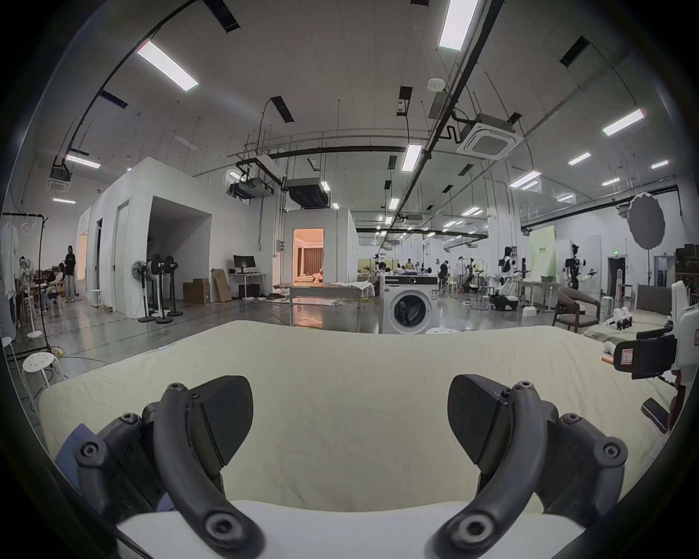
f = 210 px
Need depth of the spot at (381,364) from the camera. Use m.
0.66 m

Any idea how far the spot at (381,364) is from the spot at (218,242)? Use m.
5.84 m

What's the depth of the spot at (198,260) in this frame? Use m.
4.59 m

The spot at (218,242) is how far from the camera? Use m.
4.93 m

camera to the spot at (241,210) distance pls
Use m.
5.84 m

Please compute the straight-line distance between the spot at (284,260) and the spot at (241,210). Use m.
2.36 m

